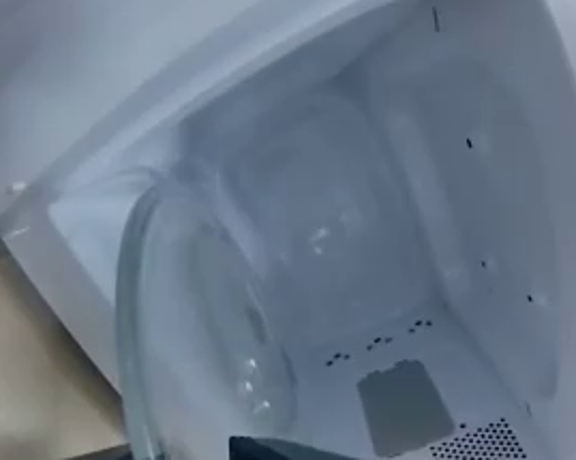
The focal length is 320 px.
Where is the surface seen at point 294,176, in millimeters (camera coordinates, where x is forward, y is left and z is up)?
(356, -8, 57)

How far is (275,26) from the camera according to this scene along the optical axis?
0.08 m

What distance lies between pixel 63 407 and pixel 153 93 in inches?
5.44

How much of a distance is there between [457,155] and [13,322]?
29.7 cm

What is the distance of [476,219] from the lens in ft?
0.87

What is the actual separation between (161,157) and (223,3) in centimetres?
19.5

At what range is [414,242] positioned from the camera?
367 mm

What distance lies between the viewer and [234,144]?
1.106 ft

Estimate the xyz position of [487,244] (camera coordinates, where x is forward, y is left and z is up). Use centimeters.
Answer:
(26.4, -16.5, -0.8)

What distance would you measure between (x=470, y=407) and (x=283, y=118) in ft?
1.04

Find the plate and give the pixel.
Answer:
(195, 364)

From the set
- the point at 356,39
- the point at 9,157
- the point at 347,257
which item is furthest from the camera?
the point at 347,257

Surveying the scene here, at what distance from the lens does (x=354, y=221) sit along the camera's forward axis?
37.0cm

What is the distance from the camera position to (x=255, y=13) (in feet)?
0.25

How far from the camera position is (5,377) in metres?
0.09

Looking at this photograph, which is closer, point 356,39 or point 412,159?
point 356,39

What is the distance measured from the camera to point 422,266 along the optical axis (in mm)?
374

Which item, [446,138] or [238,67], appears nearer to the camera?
[238,67]
